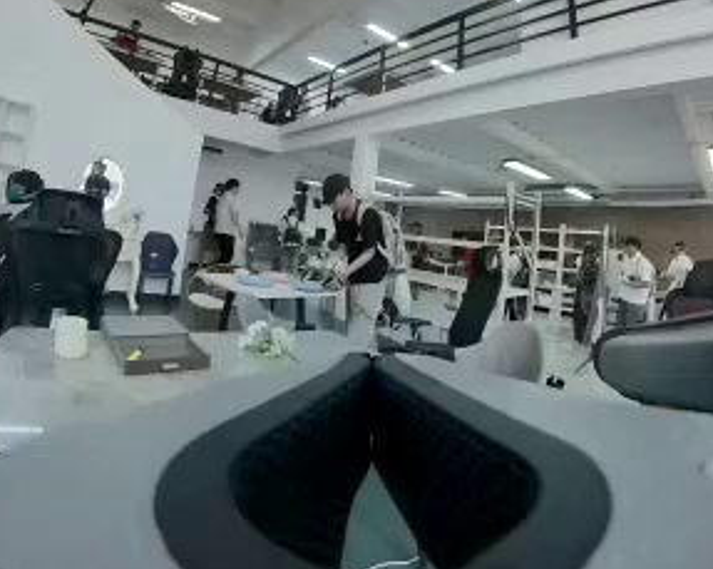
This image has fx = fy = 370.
camera-to-point (428, 130) distance: 4.2 metres
distance from camera to point (249, 299): 1.9 metres
front-most of point (33, 219), point (257, 142): point (33, 219)
